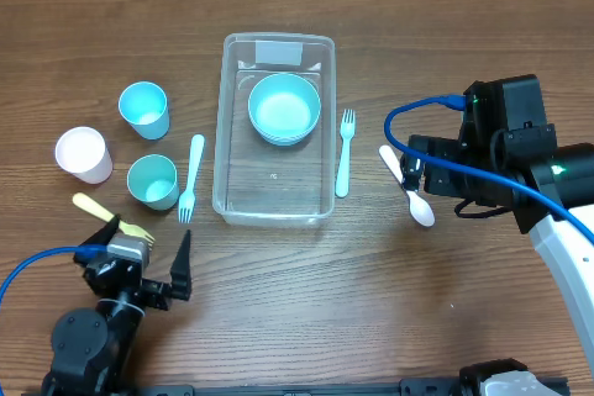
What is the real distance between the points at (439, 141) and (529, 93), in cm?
13.5
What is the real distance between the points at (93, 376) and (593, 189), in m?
0.506
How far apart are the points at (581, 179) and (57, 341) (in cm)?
51.1
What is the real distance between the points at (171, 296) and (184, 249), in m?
0.066
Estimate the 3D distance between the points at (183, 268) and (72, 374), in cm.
17.8
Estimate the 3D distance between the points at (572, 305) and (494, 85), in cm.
21.2
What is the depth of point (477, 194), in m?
0.606
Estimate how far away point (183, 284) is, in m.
0.694
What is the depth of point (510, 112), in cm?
52.6
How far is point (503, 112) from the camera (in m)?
0.535
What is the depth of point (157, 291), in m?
0.667
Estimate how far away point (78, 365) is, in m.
0.556
